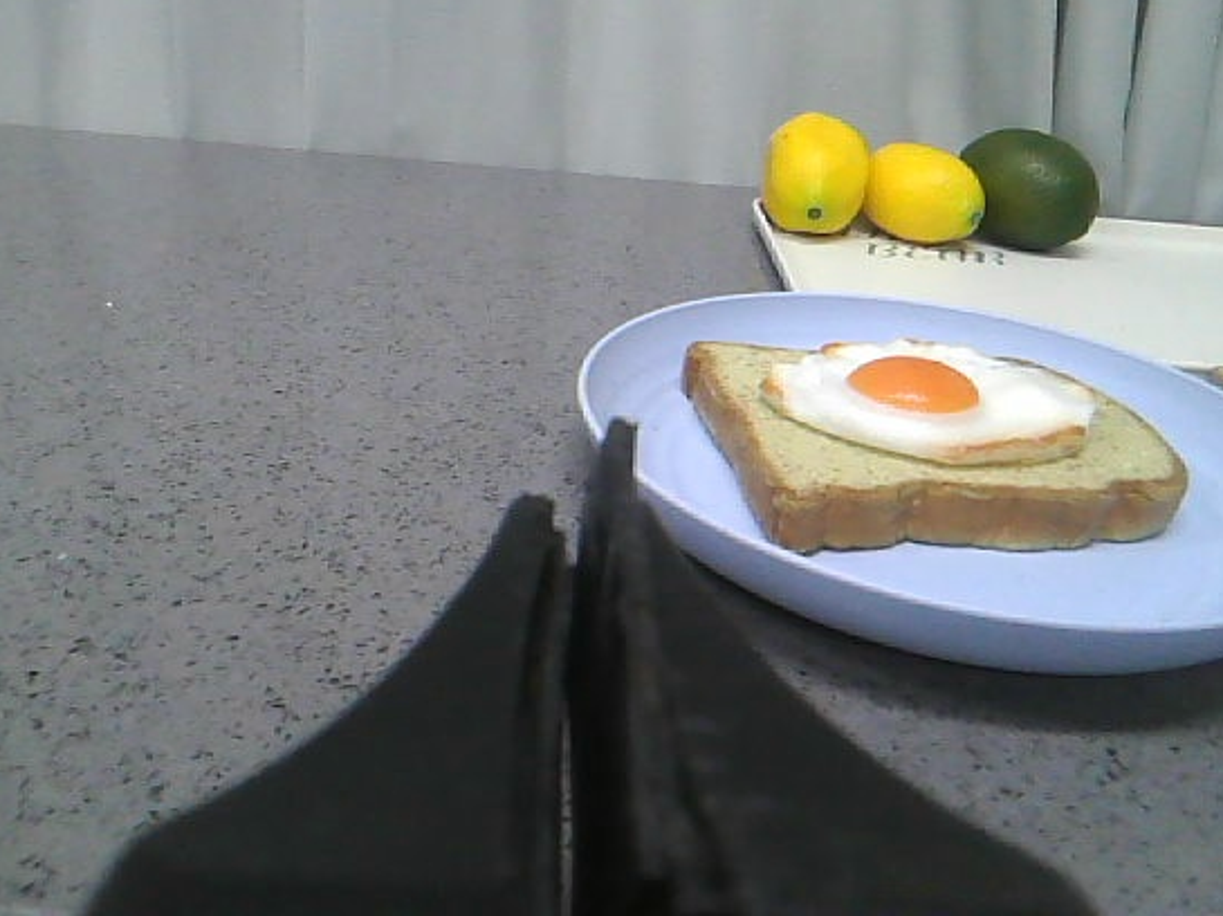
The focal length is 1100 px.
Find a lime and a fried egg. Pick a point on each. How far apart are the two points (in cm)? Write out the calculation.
Lime: pixel (1042, 185), depth ~ 63.0 cm
Fried egg: pixel (912, 398), depth ~ 33.9 cm
Offset across the image ~ 18.8 cm
Depth offset = 63.0 - 33.9 = 29.1 cm
Distance = sqrt(offset across the image**2 + depth offset**2) = sqrt(18.8**2 + 29.1**2) = 34.6 cm
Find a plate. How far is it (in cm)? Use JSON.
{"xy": [1210, 589], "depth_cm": 30.6}
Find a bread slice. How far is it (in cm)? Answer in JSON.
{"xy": [822, 490], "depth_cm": 30.3}
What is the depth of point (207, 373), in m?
0.408
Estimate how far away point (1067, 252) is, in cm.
66.4
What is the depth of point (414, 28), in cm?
74.7
